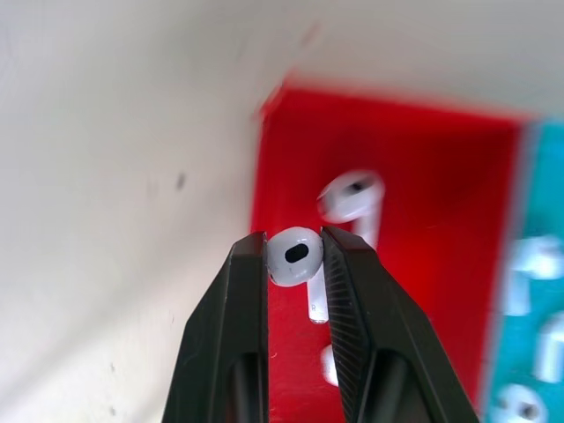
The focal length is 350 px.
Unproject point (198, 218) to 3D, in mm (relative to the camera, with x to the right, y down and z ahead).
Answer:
(-29, 3, 132)

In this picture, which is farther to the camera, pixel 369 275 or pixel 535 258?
pixel 535 258

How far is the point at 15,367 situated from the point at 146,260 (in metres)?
0.064

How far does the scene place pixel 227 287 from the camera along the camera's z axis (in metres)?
0.071

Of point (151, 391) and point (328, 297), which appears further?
point (151, 391)

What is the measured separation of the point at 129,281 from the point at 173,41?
90 mm

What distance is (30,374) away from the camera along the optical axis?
132mm

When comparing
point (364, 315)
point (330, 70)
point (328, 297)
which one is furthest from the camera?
point (330, 70)

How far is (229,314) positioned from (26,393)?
0.121m

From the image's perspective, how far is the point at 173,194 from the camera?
13.1 cm

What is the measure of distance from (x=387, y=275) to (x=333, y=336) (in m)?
0.022

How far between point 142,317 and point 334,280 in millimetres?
86

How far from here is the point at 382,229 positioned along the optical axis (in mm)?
131

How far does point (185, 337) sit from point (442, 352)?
46 millimetres

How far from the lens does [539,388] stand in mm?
142

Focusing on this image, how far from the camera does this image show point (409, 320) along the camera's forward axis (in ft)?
0.209

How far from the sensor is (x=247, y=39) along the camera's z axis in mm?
127

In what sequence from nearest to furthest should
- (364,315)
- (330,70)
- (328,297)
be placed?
(364,315), (328,297), (330,70)

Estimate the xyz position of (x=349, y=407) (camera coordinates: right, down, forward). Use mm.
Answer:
(15, 40, 71)

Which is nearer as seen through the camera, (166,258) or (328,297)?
(328,297)

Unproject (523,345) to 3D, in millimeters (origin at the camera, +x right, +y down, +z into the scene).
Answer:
(101, 54, 141)

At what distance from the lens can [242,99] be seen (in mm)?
128

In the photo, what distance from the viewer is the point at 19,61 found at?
0.396 feet
